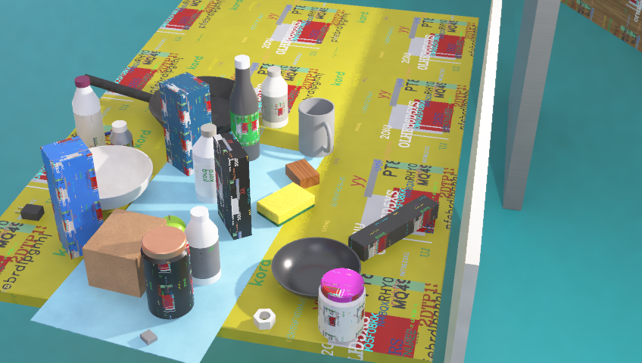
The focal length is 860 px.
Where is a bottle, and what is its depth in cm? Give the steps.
Position in the image: (88, 113)
Endpoints: (81, 75), (93, 147)
Span in pixels = sqrt((93 - 81)^2 + (147 - 75)^2) = 73 px
True span ≈ 15.7 cm
Depth = focal length * true span / span in pixels = 860 * 15.7 / 73 = 185.0 cm
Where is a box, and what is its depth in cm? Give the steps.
Position in the image: (393, 227)
Endpoints: (387, 215), (401, 239)
Span in pixels = sqrt((401 - 387)^2 + (239 - 215)^2) = 28 px
True span ≈ 5.3 cm
Depth = focal length * true span / span in pixels = 860 * 5.3 / 28 = 162.8 cm
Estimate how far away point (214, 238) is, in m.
1.471
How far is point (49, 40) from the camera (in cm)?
403.7
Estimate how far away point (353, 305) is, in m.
1.360
